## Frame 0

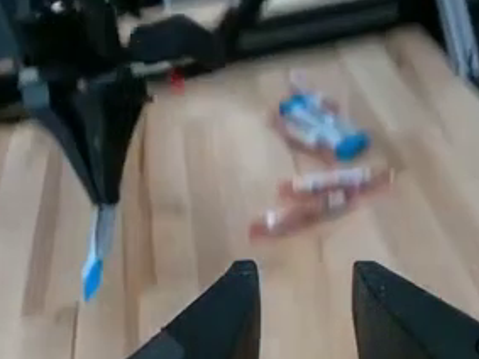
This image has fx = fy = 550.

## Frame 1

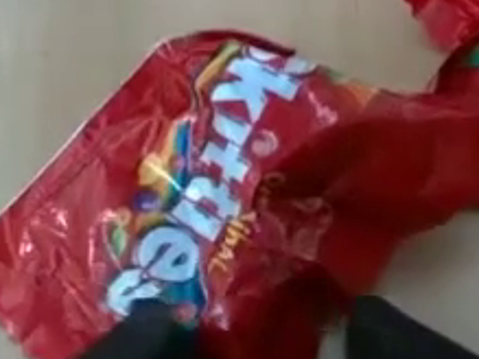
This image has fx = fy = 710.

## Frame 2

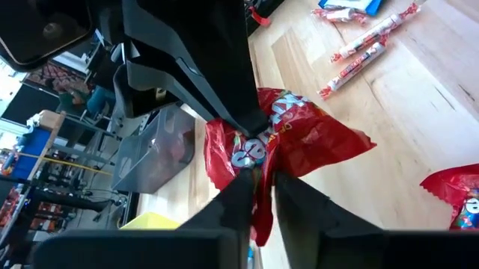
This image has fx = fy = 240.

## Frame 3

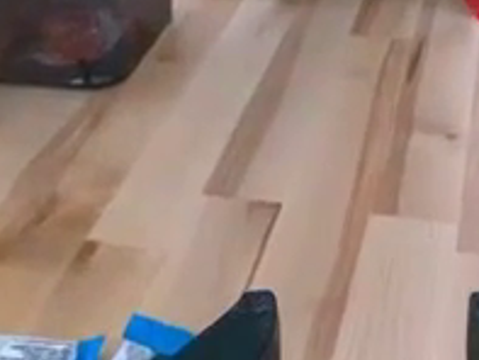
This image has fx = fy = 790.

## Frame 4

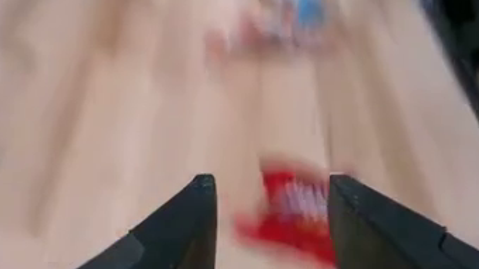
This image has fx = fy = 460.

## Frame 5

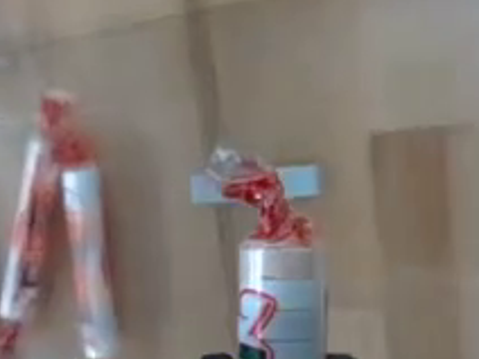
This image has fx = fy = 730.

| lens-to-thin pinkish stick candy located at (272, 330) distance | 9.7 cm |
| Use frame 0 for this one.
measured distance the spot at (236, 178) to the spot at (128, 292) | 13.3 cm |
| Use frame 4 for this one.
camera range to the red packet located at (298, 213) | 27.8 cm |
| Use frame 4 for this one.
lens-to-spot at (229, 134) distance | 32.9 cm |
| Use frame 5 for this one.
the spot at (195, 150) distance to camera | 23.1 cm |
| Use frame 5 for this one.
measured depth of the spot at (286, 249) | 10.1 cm |
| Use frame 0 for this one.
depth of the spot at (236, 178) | 46.4 cm |
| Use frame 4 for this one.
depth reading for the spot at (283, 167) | 31.1 cm |
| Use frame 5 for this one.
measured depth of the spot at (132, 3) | 23.2 cm |
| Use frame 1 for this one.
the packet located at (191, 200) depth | 10.9 cm |
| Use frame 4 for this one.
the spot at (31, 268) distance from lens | 24.4 cm |
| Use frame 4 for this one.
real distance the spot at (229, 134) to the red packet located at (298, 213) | 8.2 cm |
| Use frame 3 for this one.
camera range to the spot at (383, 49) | 51.2 cm |
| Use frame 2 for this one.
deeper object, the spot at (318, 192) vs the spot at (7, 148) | the spot at (7, 148) |
